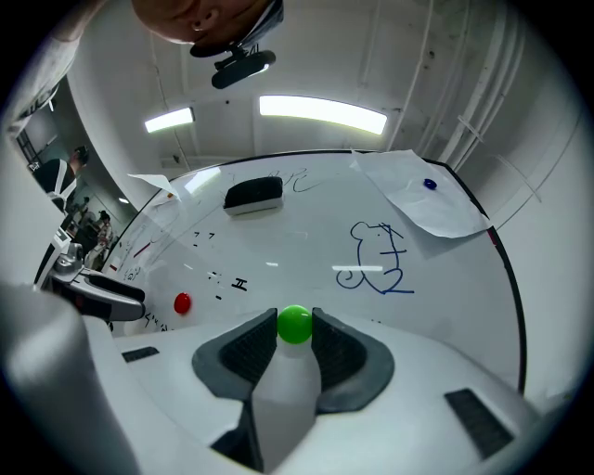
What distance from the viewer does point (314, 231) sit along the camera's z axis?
19.5cm

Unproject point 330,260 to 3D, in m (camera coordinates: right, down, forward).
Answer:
(0.041, 0.026, 0.164)

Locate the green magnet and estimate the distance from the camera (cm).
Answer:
(295, 324), 10.5 cm

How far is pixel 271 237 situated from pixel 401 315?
18.6 cm

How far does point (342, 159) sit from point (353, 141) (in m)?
1.832

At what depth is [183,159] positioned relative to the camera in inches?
75.04

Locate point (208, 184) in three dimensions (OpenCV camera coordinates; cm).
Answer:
(-27.8, -17.2, 38.5)

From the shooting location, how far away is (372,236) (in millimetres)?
173

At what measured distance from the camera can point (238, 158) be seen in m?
2.303

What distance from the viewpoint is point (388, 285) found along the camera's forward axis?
0.435ft

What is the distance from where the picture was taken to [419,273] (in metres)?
0.131

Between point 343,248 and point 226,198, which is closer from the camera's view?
point 343,248

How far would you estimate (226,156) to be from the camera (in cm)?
232.2

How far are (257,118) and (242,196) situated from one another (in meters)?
2.311

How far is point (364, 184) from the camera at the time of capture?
24.4 cm

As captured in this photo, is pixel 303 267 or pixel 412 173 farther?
pixel 412 173

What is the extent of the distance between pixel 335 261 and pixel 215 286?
15.9 cm

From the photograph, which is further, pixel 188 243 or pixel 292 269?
pixel 188 243
